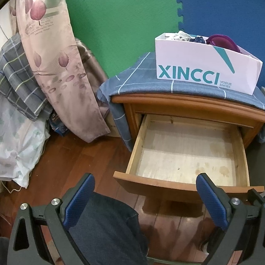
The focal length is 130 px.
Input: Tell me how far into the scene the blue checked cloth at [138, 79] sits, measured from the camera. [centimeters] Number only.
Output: 34
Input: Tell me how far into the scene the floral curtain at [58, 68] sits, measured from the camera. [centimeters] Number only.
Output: 55
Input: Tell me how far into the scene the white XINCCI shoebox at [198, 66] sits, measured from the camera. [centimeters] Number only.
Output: 26
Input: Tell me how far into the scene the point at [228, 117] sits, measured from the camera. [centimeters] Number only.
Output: 28
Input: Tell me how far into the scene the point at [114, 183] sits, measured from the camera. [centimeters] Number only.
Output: 66
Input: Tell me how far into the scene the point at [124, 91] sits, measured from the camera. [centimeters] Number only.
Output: 31
